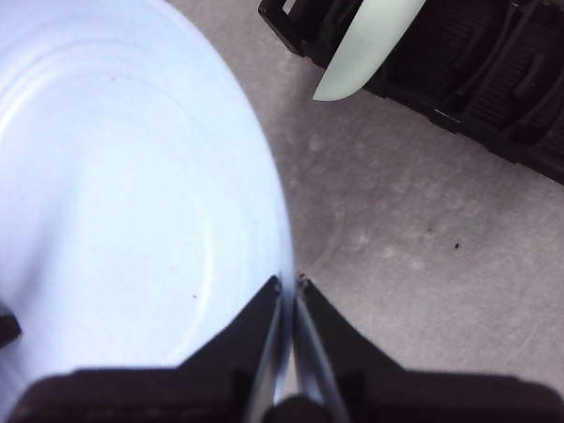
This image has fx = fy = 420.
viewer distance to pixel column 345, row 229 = 376 mm
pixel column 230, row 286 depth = 178 mm
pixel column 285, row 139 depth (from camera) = 395 mm
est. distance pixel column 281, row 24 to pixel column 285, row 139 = 99 mm
